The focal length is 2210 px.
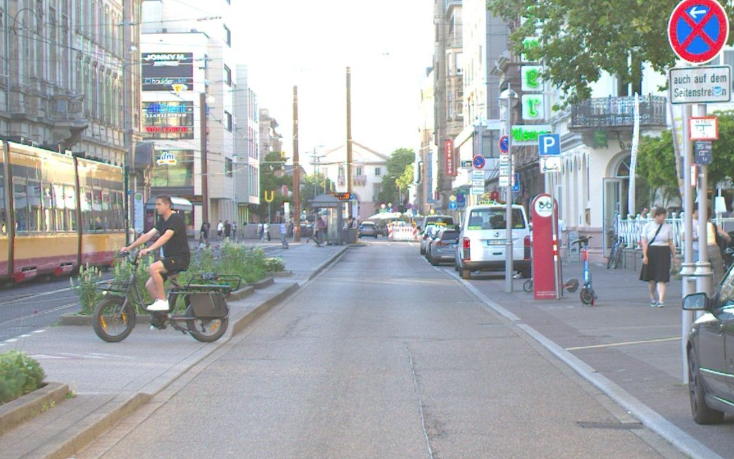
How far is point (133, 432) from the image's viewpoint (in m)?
16.2

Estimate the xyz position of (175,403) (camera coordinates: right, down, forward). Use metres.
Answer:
(-1.63, 1.47, 18.79)

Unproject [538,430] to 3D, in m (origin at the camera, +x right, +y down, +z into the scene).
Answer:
(1.29, 1.50, 16.63)

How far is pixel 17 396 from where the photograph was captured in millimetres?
16087

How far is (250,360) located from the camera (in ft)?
80.8

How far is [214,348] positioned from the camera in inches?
1057

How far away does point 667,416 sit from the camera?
17.7m

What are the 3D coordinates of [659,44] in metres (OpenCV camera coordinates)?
(5.90, -3.72, 44.56)

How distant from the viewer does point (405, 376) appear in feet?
72.5

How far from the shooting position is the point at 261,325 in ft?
104

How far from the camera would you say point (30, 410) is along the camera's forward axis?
1537cm

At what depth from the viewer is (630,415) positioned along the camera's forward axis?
18210 mm
